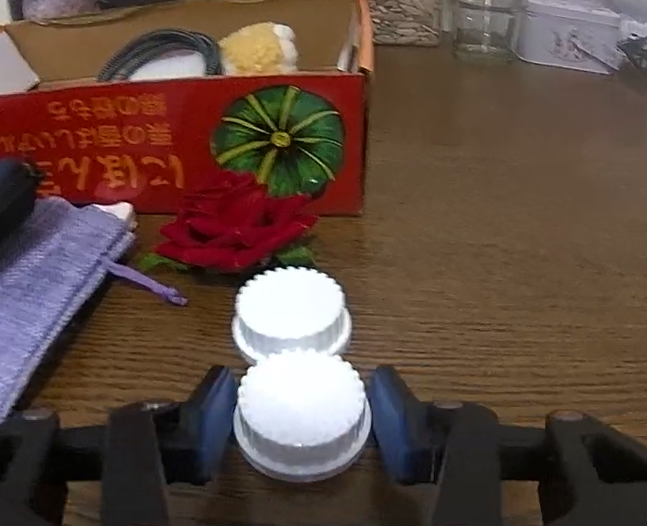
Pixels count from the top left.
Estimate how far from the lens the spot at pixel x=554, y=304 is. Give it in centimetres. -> 21.3
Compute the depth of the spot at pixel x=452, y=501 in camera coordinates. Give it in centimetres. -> 6.7
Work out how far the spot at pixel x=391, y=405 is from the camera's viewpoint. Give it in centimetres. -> 11.8
